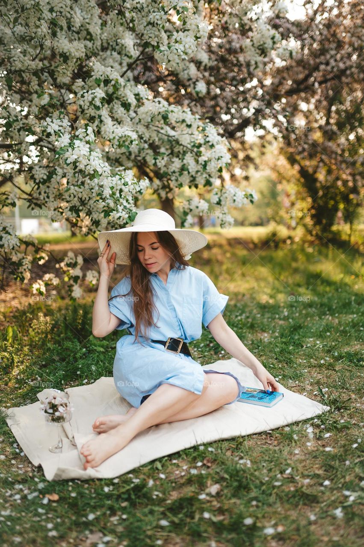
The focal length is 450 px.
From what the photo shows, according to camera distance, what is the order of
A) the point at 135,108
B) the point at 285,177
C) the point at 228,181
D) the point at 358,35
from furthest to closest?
the point at 285,177
the point at 228,181
the point at 358,35
the point at 135,108

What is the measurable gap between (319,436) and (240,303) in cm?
317

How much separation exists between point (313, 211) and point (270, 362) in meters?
6.17

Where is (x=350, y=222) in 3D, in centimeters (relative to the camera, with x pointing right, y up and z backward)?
(321, 98, -855)

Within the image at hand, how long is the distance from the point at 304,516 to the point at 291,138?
17.9ft

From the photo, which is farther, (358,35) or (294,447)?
(358,35)

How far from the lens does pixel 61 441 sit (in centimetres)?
256

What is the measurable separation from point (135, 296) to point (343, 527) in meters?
1.64

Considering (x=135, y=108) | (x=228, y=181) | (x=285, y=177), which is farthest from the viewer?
(x=285, y=177)

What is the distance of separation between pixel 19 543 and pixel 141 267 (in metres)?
1.62

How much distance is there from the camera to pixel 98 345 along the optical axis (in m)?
4.05

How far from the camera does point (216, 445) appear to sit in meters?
2.53

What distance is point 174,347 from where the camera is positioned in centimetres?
281

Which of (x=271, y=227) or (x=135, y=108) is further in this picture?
(x=271, y=227)

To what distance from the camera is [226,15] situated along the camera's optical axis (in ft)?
15.5

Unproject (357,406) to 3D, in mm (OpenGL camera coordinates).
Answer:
(1155, -876, -2957)

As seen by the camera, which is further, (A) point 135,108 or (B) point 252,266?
(B) point 252,266

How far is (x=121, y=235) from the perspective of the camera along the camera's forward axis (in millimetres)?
2896

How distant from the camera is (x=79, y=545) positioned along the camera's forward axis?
1829 millimetres

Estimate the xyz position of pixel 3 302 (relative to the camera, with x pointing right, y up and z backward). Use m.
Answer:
(-2.29, -0.37, -5.77)

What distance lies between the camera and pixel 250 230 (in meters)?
19.4

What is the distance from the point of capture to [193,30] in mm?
3793

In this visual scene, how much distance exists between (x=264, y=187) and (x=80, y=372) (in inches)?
1005
